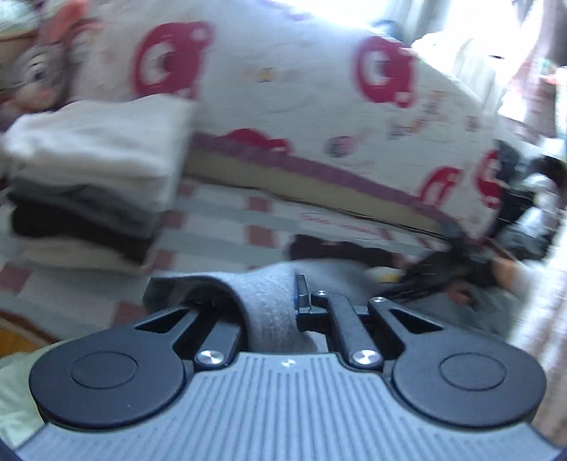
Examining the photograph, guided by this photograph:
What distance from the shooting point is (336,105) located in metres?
0.680

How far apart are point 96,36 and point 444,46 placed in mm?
1890

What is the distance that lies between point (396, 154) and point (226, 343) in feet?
2.757

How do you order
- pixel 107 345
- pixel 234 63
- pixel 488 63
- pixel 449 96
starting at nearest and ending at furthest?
pixel 107 345 < pixel 234 63 < pixel 449 96 < pixel 488 63

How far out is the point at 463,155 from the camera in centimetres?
82.1

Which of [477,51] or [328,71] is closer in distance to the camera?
[328,71]

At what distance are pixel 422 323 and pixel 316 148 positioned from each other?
0.699m

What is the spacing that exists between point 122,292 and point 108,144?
0.219 metres

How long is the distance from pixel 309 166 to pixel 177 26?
54.6cm

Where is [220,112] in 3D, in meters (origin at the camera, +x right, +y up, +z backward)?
(-0.172, 0.279, -0.632)

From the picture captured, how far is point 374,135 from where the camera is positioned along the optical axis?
0.741 meters

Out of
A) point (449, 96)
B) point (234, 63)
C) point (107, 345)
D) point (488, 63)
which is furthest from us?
point (488, 63)

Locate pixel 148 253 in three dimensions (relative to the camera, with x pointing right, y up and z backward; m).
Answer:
(-0.209, -0.049, -0.361)

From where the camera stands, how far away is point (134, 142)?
0.291 meters

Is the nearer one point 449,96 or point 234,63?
point 234,63

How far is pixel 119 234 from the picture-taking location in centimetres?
33.0

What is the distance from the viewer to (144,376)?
0.168ft

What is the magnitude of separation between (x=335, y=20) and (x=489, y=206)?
92.0 centimetres

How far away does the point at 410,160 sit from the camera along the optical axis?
2.630 feet

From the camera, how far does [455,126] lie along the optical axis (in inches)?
29.82

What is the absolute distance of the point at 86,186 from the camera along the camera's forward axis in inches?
10.87

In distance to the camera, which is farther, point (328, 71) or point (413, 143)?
point (413, 143)

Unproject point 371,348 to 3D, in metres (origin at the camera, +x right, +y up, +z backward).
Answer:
(0.024, -0.036, -0.066)
